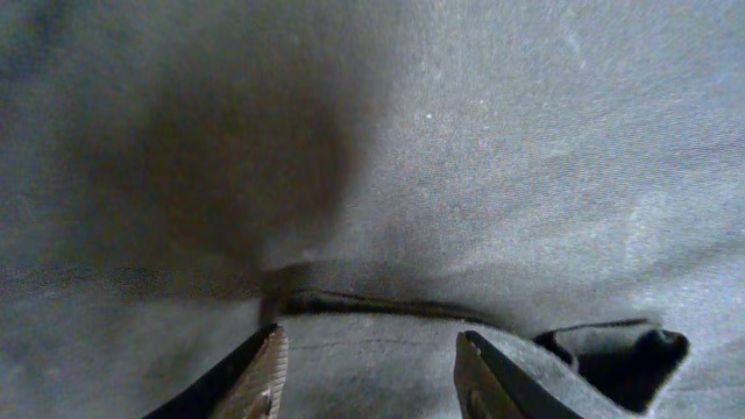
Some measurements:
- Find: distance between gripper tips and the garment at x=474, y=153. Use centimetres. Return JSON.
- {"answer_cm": 6.1}
